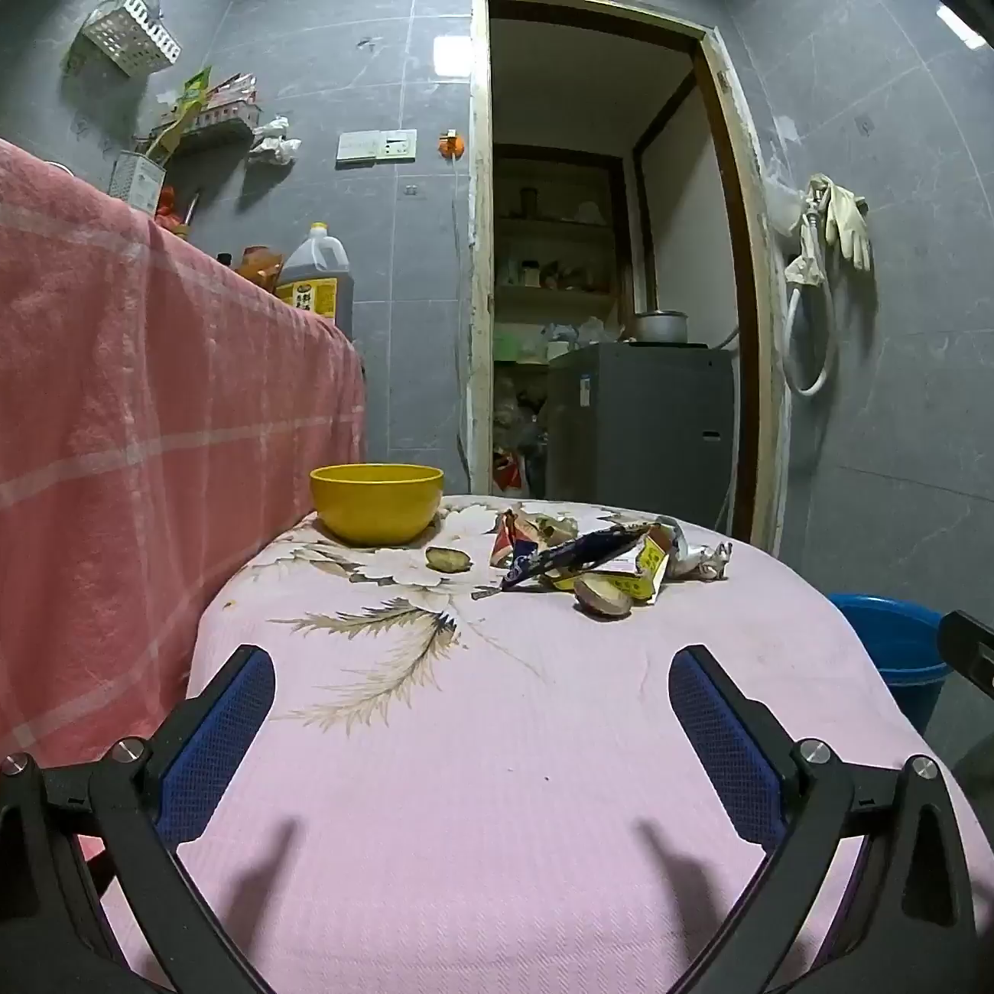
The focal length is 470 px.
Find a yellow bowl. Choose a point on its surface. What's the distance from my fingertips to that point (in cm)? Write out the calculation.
Where the fingertips would meet: pixel (465, 637), depth ≈ 13.1 cm
Yellow bowl: pixel (364, 501), depth ≈ 41.4 cm
Ahead = object depth - fingertip depth = 41.4 - 13.1 = 28.3 cm
Right of the fingertips ≈ -9.1 cm
Down from the fingertips ≈ -4.7 cm
Total distance = √(ahead² + right² + down²) = √(28.3² + (-9.1)² + (-4.7)²) = 30.1 cm
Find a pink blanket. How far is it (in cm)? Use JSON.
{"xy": [88, 419], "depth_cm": 15.6}
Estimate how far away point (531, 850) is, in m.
0.112
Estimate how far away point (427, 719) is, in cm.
18.0
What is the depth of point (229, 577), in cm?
33.8
